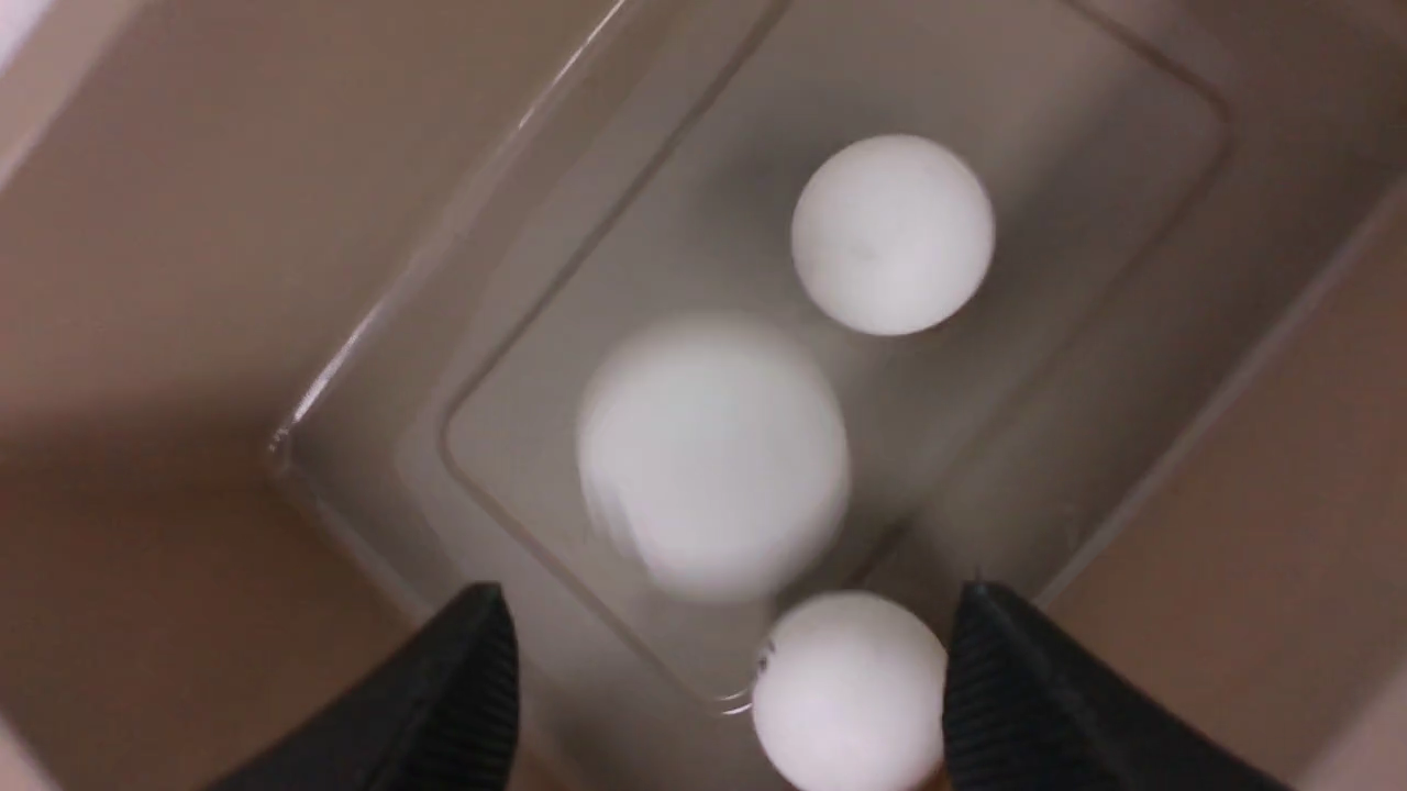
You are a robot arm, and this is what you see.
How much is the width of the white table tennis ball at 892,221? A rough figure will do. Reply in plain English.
It measures about 4 cm.
